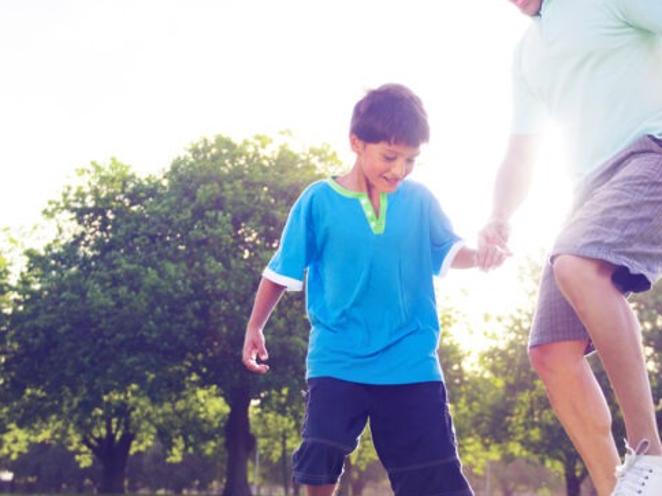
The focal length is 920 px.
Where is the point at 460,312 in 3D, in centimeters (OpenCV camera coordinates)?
(516, 259, 3717)

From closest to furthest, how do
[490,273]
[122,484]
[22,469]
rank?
[490,273] < [122,484] < [22,469]

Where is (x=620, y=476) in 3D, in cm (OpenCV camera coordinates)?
(131, 104, 424)

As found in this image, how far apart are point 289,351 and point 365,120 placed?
24431 mm

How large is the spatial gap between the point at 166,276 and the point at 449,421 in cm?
2476

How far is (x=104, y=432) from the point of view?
4468 cm

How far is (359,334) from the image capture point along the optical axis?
5036 millimetres

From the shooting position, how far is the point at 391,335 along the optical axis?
5.03 meters

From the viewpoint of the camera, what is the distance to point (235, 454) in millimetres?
32802

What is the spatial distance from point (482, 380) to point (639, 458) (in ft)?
114

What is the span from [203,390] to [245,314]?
708cm

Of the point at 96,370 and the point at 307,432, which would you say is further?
the point at 96,370

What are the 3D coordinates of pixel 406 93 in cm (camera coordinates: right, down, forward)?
(42, -85, 513)

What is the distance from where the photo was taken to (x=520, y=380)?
39.2 metres

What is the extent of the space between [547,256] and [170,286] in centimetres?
2504

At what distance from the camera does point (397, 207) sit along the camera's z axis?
210 inches

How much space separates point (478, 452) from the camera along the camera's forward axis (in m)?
45.7

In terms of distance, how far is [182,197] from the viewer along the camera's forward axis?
31761 mm

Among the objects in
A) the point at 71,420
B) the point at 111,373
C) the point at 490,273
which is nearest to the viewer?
the point at 490,273

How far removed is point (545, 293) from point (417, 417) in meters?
0.97

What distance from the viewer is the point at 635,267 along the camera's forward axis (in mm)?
4238

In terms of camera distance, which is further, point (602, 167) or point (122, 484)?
point (122, 484)

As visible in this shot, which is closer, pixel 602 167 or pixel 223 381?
pixel 602 167
